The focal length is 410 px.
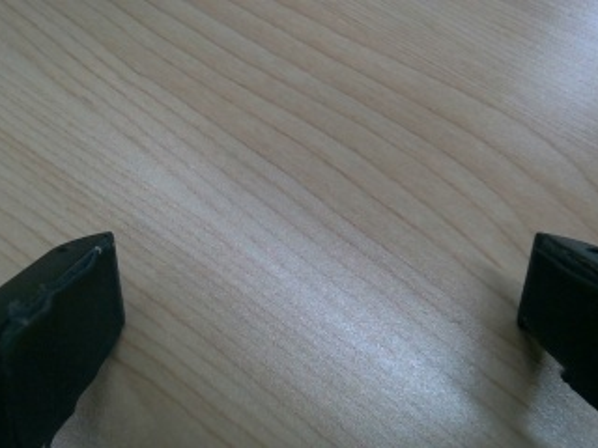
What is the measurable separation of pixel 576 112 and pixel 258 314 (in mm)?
115

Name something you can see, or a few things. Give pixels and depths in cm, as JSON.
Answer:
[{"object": "bare wooden bench", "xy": [309, 140], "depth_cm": 12.1}]

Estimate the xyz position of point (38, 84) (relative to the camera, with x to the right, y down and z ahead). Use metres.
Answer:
(-0.085, -0.045, 0.128)

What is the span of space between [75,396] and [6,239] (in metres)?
0.060

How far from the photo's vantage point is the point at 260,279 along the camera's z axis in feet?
0.334

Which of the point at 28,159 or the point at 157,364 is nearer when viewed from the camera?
the point at 157,364

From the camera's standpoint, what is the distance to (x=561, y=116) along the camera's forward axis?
0.127m

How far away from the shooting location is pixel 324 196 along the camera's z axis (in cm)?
11.3

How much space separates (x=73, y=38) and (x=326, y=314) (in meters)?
0.128

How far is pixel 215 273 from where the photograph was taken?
0.102 m

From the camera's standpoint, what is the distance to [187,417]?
0.288 ft

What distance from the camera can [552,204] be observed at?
11.4 centimetres

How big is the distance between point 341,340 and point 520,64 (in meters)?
0.111

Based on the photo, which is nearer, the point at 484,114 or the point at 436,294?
the point at 436,294

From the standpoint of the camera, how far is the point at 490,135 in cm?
12.4

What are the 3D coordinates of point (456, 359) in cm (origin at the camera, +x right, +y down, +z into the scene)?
(3.6, 3.1, 9.5)

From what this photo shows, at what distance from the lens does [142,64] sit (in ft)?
0.436

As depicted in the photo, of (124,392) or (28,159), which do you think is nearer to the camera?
(124,392)
